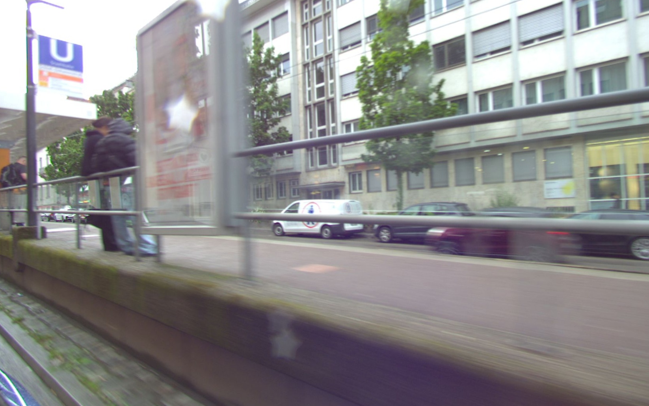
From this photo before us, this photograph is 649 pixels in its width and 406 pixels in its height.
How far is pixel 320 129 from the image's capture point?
211 cm

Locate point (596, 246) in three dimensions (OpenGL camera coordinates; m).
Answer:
(6.26, -0.98, -8.99)

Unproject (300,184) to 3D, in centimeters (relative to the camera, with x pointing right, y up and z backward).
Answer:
(-14, 11, -231)

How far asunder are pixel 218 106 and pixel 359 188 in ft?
4.51

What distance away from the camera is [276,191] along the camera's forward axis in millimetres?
2505

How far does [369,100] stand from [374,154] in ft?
0.85

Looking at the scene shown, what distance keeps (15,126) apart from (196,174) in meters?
10.4

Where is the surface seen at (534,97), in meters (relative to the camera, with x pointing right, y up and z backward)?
(0.75, 0.37, -1.40)

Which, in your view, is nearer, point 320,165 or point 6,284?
point 320,165

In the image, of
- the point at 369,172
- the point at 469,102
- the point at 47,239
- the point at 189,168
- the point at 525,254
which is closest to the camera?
the point at 469,102

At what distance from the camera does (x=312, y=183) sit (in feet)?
7.37

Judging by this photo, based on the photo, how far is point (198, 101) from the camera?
296 centimetres

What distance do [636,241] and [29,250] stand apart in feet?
45.4

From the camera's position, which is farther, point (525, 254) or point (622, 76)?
point (525, 254)

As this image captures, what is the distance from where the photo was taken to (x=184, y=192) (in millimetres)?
3139

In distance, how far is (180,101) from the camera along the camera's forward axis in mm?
3153

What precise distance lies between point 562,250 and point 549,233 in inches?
19.3

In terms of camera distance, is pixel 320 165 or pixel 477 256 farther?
pixel 477 256

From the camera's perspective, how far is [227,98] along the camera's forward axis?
9.21ft

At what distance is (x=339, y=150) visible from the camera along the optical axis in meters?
2.02

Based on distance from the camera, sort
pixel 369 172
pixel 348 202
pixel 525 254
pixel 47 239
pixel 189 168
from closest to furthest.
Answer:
pixel 369 172 < pixel 348 202 < pixel 189 168 < pixel 47 239 < pixel 525 254

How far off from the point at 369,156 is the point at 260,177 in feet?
2.96

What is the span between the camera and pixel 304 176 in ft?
7.43
